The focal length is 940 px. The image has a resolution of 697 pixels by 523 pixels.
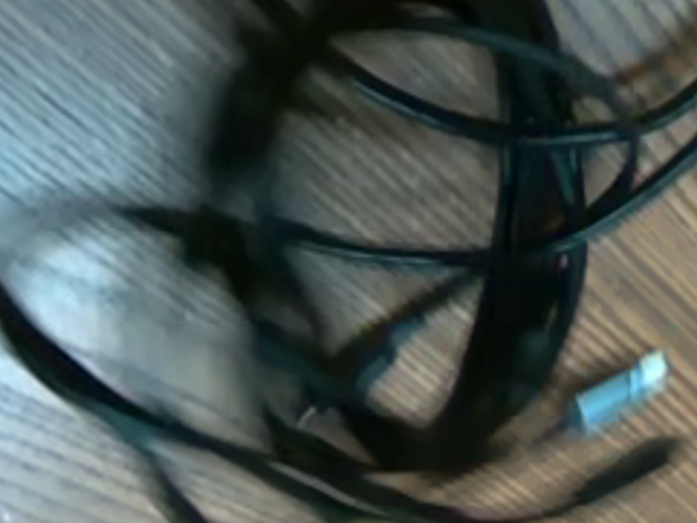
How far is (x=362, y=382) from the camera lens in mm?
252

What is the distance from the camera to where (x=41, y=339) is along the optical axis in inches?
9.80

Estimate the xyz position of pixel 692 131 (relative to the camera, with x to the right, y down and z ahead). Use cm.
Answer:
(8.2, -3.1, 21.4)

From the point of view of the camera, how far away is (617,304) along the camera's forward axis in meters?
0.238

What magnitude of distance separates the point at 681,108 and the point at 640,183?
2.1cm

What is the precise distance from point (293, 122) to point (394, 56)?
0.090 ft

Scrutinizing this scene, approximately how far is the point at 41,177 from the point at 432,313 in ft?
0.310

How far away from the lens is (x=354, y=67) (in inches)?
8.33

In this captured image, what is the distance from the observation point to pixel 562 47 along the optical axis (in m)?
0.206

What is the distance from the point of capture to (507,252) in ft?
0.757

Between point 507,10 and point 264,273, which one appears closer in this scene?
point 507,10

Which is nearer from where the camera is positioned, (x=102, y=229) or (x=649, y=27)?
(x=649, y=27)

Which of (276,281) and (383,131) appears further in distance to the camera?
(276,281)

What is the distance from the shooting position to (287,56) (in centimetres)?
21.1

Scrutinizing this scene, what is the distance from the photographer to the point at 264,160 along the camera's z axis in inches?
8.78

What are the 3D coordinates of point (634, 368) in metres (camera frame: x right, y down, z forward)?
(0.078, 0.029, 0.246)

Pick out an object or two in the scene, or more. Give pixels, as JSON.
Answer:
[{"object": "cables", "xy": [504, 275]}]

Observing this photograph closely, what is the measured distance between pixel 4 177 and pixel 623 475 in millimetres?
178
